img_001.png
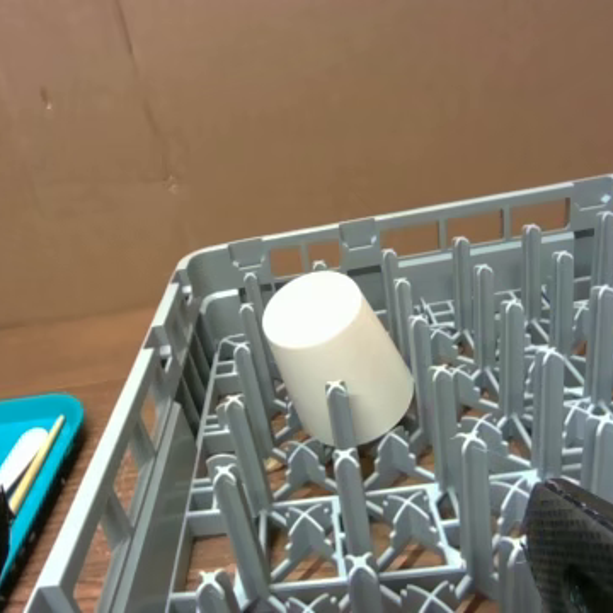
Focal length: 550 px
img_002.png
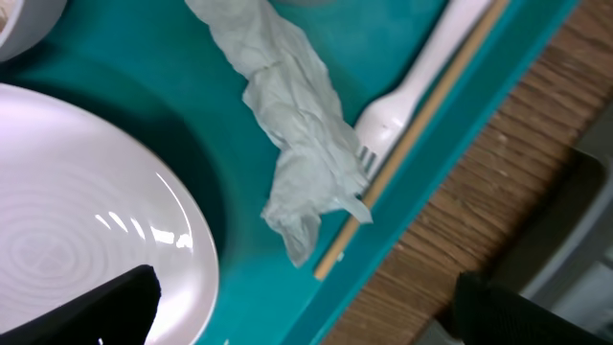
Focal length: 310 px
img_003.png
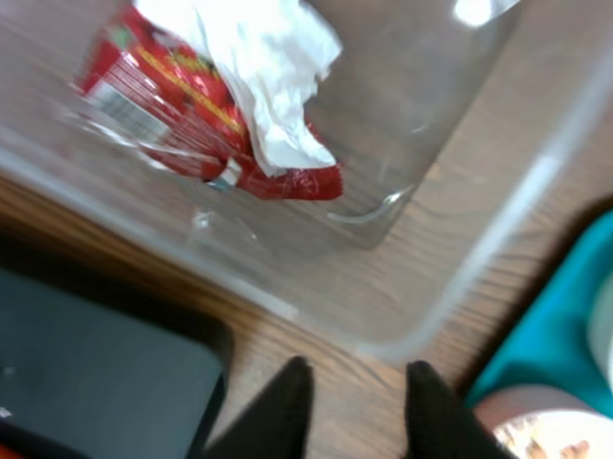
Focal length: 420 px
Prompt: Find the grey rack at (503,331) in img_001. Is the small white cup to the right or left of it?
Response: Left

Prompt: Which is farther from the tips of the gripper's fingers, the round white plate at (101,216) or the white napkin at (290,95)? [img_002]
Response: The round white plate

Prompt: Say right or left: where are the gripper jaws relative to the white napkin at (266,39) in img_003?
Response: Right

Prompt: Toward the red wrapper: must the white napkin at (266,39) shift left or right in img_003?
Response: Left

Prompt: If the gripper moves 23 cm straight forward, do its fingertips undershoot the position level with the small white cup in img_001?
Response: Nope

